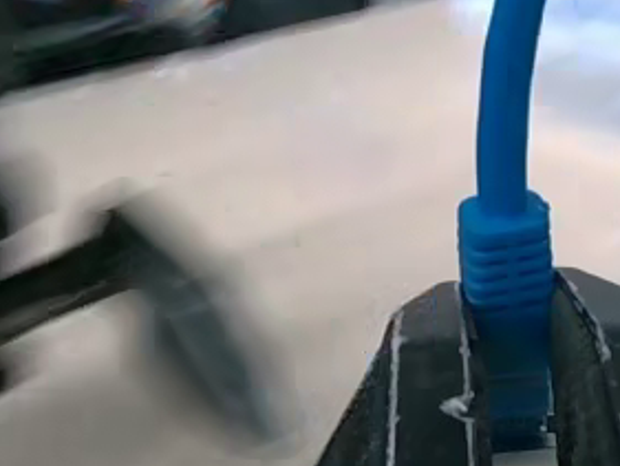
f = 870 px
Query: distance camera the spot at pixel (475, 239)
[inches]
Result: 3.4
Query: Need the closer of the spot at pixel (592, 316) and the spot at pixel (133, 215) to the camera.
Result: spot at pixel (592, 316)
Query: Estimate the camera's range to the spot at pixel (565, 334). [inches]
Result: 3.2
Query: Is the spot at pixel (508, 303) more remote from the camera than the spot at pixel (369, 458)? Yes or no?
Result: Yes
Query: What's the distance from my viewpoint to the spot at pixel (490, 195), in inches?
Result: 3.4
Query: Distance between the spot at pixel (490, 195) and the spot at pixel (133, 215) please
[inches]
Result: 4.6
